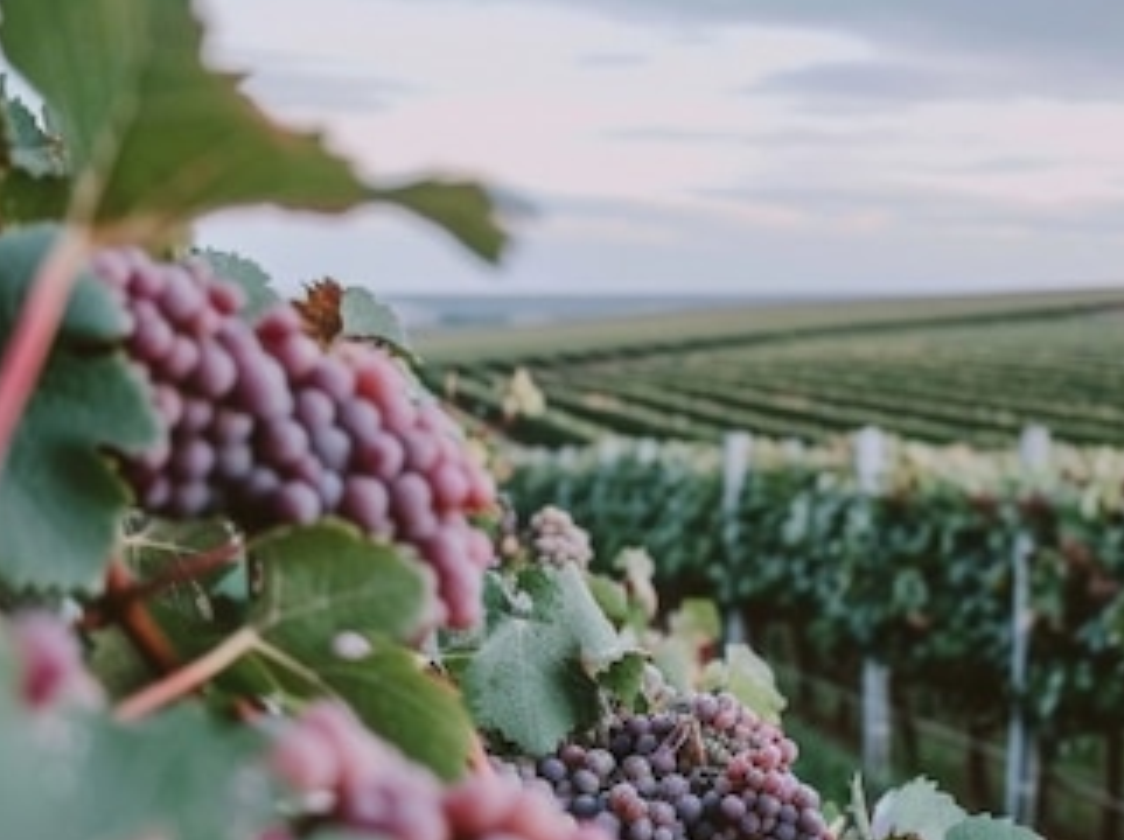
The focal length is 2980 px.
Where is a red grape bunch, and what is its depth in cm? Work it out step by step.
Position in the image: (295, 428)
Edge pixels: (96, 274), (491, 554)
Size in the image = √((491 − 96)² + (554 − 274)²) = 484 px
Actual size ≈ 13.0 cm
Distance from the camera = focal length × actual size / size in the image = 2980 × 13.0 / 484 = 80.0 cm
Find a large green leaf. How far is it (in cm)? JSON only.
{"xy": [169, 92], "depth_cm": 68.3}
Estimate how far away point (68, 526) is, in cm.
75.6
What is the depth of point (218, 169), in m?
0.70
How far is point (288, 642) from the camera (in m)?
0.81
